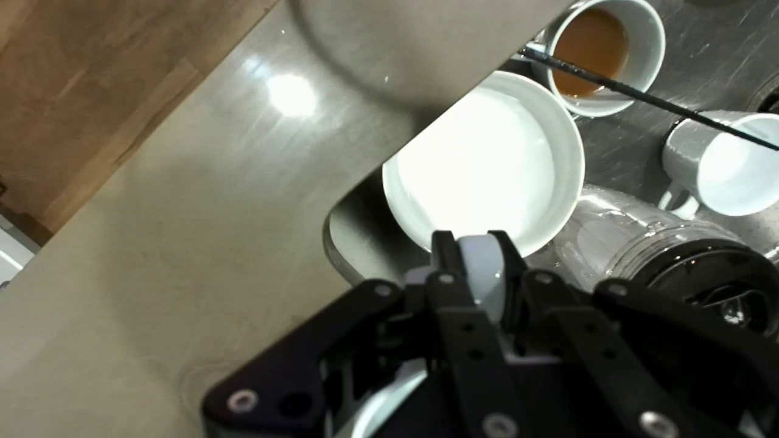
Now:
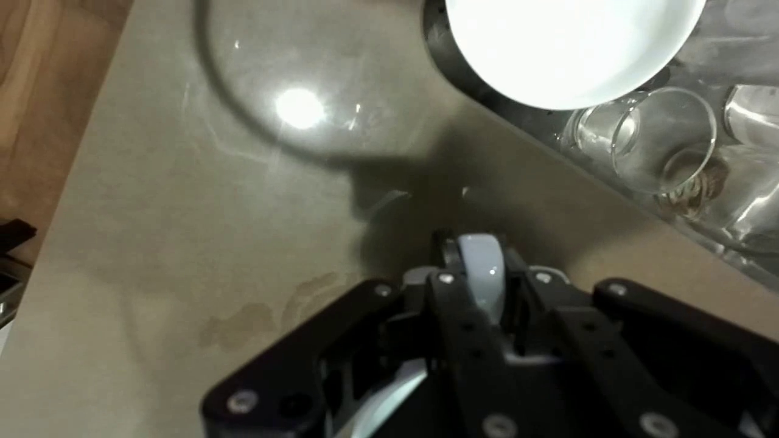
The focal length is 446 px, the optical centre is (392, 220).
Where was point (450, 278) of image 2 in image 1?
on the gripper
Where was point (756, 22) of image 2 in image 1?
[579, 262]
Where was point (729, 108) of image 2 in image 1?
hidden
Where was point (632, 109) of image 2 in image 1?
hidden
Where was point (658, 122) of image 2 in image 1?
hidden
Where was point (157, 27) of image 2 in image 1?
[142, 178]
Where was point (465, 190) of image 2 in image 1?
hidden
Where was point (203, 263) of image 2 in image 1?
[129, 326]
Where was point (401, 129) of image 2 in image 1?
[294, 285]
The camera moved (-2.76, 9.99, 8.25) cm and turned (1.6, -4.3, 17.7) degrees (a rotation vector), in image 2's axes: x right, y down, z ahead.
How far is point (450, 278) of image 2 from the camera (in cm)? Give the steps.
Match in image 1: it moves with the camera, so can't triangulate
Depth by eye ≈ 12.9 cm
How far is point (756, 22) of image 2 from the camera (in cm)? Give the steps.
Match in image 1: (579, 262)
Lens distortion: small
With the camera's turn undone = (579, 262) rotated by (-1.6, 4.3, -17.7) degrees = (626, 210)
Disparity in y = 210 - 22 = 188 px
Pixels from centre = 210 - 220 = -10 px
Depth = (focal length · move down - pixels from centre · move ahead) / disparity = (446 · 9.99 - (-10) · 8.25) / 188 = (4455.54 - (-82.5)) / 188 = 4538.04 / 188 = 24.1 cm
